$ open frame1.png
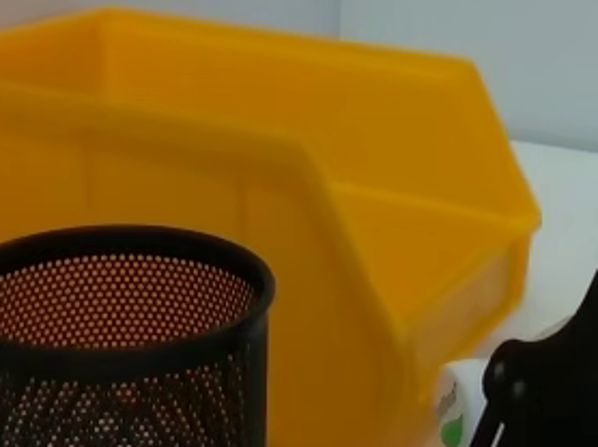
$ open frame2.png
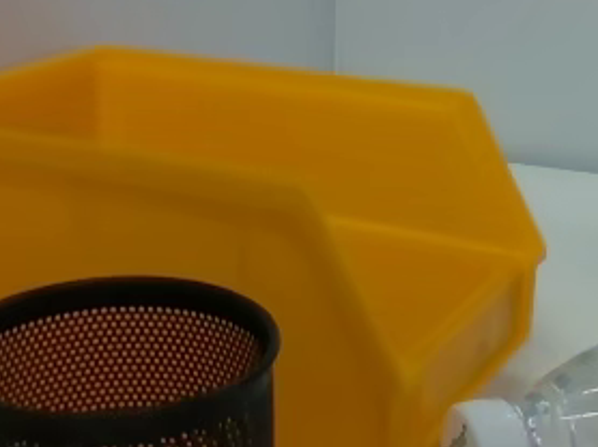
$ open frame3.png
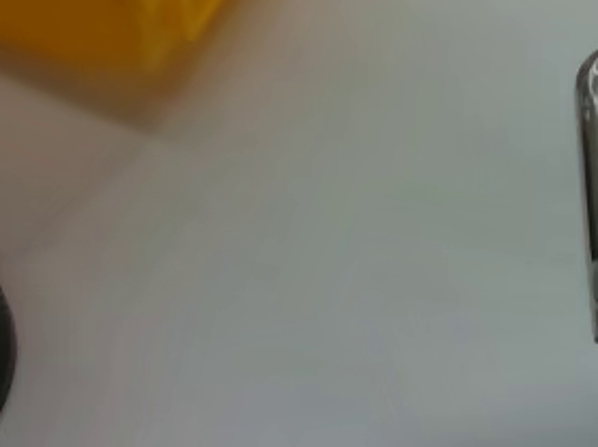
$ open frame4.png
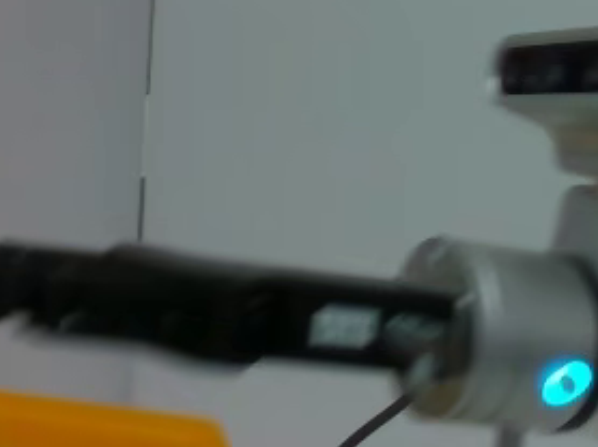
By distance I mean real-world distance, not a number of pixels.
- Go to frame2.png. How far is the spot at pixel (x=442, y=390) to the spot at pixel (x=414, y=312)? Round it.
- 0.09 m
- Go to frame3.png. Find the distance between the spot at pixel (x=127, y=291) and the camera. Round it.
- 0.34 m
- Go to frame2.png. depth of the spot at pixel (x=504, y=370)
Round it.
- 0.55 m
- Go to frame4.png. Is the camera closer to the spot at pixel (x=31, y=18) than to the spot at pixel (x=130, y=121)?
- Yes
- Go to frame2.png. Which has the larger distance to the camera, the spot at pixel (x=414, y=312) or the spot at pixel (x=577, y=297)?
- The spot at pixel (x=577, y=297)
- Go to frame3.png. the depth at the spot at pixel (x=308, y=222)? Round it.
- 0.35 m
